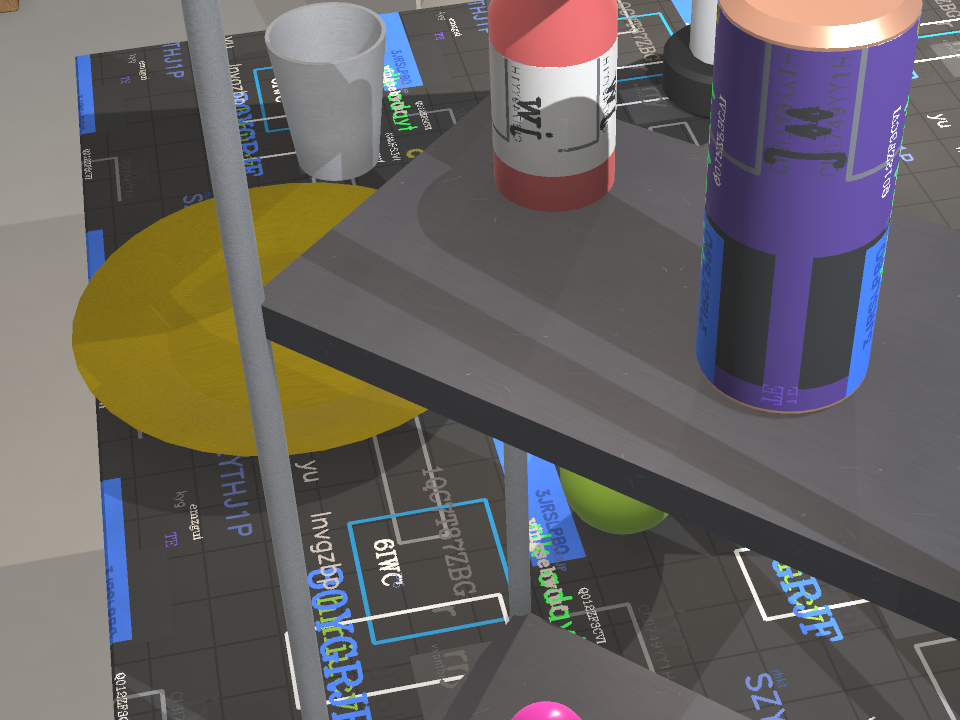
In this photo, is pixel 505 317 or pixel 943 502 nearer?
pixel 943 502

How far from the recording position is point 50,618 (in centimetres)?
210.7

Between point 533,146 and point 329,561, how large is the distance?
1.289ft

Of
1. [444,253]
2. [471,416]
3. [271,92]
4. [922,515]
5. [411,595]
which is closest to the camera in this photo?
[922,515]

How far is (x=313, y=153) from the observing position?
117.1cm

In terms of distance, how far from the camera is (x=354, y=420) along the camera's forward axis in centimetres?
98.3

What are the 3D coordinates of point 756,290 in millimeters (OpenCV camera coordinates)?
(79, -20, 490)

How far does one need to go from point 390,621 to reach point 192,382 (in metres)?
0.224

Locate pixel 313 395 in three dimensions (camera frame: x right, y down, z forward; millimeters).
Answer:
(-98, 21, 1015)

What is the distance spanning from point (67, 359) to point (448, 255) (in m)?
1.973

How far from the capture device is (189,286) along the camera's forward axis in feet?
3.593

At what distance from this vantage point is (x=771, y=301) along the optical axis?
490 millimetres

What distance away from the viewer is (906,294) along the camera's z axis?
0.563 m

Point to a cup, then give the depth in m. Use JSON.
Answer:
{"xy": [331, 91], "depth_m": 1.128}

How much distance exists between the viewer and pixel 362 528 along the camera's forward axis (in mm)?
939

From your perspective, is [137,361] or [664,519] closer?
[664,519]

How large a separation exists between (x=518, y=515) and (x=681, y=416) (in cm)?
30.6

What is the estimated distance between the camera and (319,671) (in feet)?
2.292
